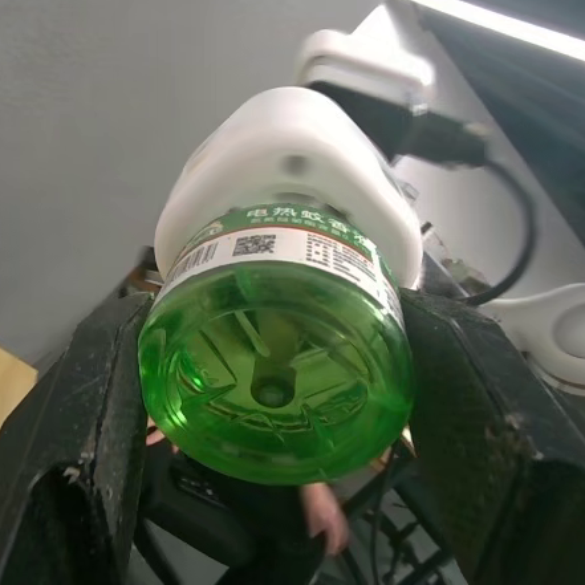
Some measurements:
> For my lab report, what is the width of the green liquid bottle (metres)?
0.040 m
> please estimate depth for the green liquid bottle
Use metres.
0.082 m
